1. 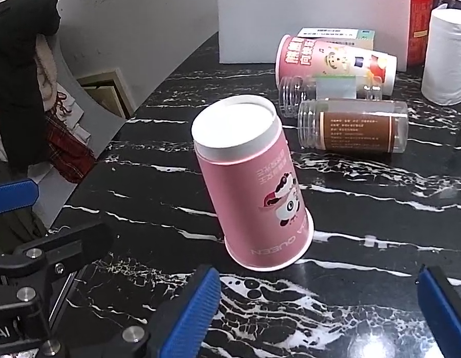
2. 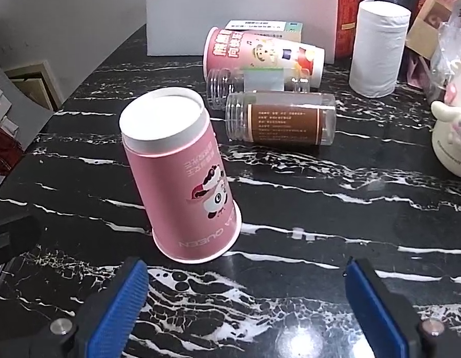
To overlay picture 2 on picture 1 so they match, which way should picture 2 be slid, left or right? right
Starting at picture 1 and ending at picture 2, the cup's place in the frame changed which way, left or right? left
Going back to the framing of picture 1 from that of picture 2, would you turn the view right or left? left
